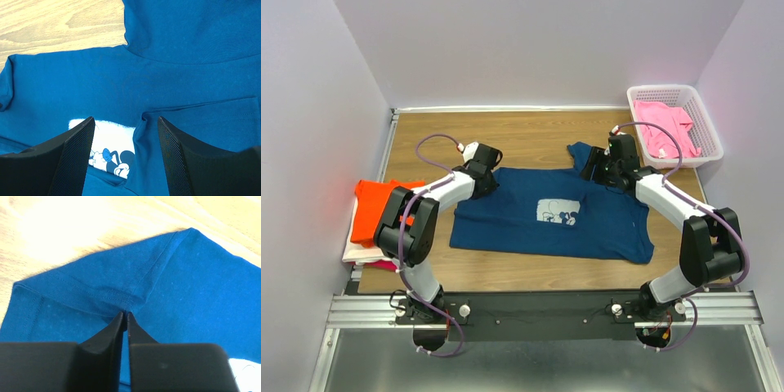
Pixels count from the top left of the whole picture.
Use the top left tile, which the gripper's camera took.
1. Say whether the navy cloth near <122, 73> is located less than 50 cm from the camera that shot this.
yep
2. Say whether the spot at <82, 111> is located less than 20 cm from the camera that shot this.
nope
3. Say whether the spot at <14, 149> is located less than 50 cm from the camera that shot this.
yep
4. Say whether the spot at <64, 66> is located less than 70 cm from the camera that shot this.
yep
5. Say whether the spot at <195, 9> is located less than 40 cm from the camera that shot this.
yep
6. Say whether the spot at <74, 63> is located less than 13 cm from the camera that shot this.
nope
